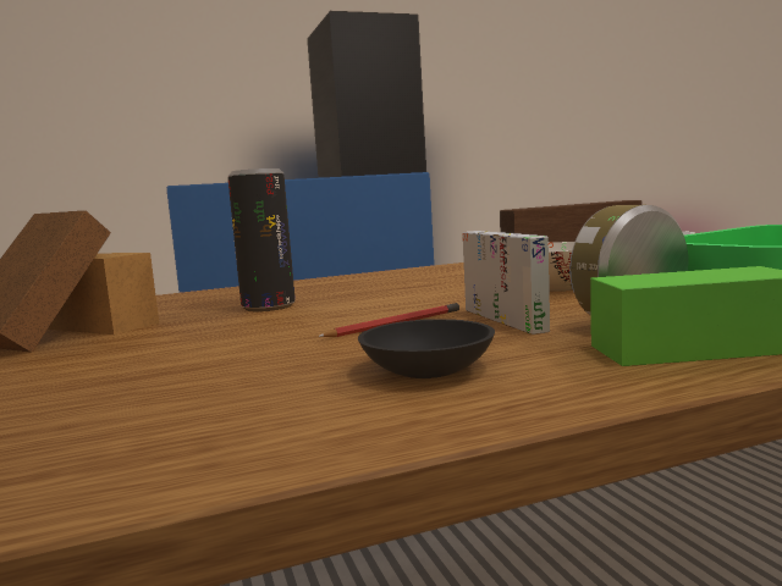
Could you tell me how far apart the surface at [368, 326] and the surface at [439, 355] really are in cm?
15.7 cm

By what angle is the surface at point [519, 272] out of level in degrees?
90°

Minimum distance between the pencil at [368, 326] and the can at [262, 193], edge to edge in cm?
13.9 cm

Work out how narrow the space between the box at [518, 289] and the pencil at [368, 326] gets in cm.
0.5 cm

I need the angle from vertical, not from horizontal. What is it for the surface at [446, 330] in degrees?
30°

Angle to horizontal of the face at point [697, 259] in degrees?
90°

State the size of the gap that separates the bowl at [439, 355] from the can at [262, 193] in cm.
22.1 cm

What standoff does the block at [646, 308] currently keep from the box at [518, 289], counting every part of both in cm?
4.6 cm

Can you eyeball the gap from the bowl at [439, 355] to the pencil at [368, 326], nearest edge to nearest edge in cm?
7.6 cm

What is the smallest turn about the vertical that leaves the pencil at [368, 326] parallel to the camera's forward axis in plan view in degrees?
54°

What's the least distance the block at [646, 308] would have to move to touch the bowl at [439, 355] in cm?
6.7 cm

